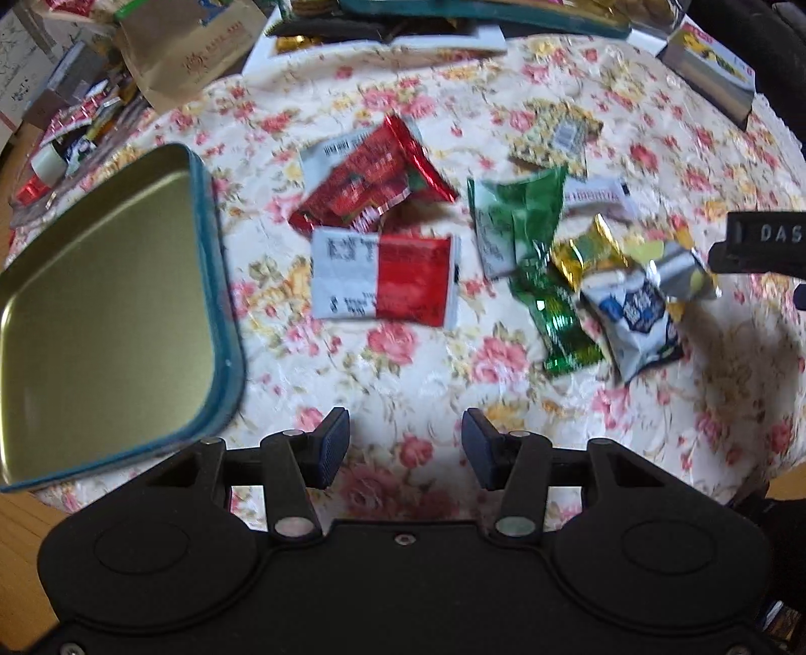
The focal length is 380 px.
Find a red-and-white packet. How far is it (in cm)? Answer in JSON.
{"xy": [385, 280], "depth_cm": 17.6}
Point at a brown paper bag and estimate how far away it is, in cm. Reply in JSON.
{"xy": [186, 45], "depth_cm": 21.1}
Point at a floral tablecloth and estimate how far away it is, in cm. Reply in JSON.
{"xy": [403, 352], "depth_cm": 18.4}
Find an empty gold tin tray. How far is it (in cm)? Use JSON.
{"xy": [101, 313], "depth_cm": 20.1}
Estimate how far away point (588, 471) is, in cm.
8.3
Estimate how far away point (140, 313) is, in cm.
19.9
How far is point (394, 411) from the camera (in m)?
0.18
